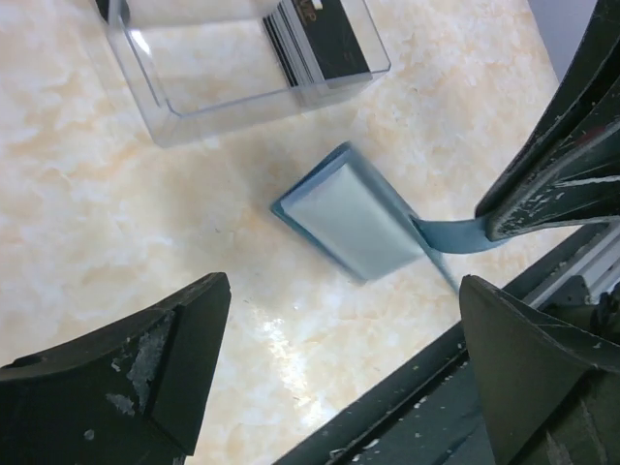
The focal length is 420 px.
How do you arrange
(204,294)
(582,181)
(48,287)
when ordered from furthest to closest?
(48,287), (582,181), (204,294)

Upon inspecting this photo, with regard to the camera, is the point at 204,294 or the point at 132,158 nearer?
the point at 204,294

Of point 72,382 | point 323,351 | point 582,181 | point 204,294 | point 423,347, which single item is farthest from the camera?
point 423,347

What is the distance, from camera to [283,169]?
1.190 feet

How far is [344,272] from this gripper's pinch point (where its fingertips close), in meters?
0.227

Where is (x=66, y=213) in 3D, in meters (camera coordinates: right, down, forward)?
(-0.157, -0.012, 0.282)

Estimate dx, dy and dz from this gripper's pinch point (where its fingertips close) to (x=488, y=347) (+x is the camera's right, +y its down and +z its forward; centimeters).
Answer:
(3.9, 1.3, -3.5)

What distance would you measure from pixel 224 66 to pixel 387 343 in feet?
0.926

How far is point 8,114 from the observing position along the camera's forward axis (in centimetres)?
27.7

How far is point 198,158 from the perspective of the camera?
1.080 feet

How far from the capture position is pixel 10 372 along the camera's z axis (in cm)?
6.7

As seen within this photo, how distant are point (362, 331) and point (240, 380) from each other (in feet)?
0.381

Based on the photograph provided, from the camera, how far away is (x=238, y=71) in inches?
14.08

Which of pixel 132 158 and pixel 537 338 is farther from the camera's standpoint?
pixel 132 158

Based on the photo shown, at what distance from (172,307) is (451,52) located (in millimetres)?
504

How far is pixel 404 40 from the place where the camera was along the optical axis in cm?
46.4

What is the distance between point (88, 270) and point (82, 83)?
13.0 centimetres

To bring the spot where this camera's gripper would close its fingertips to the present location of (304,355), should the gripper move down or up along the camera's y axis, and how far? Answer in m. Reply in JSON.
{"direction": "down", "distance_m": 0.081}

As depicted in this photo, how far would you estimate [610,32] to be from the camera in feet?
0.534

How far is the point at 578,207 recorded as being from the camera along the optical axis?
0.630 ft

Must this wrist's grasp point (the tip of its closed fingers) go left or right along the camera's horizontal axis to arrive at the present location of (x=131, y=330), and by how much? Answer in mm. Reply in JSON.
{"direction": "left", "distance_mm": 50}

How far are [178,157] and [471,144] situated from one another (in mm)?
339

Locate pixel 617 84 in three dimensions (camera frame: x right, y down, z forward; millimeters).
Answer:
(124, -60, 158)

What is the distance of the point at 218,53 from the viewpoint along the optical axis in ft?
1.155

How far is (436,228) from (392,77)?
0.286 metres

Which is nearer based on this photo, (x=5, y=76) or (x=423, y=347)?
(x=5, y=76)

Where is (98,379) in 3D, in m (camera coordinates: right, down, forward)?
(-0.036, 0.025, 0.074)
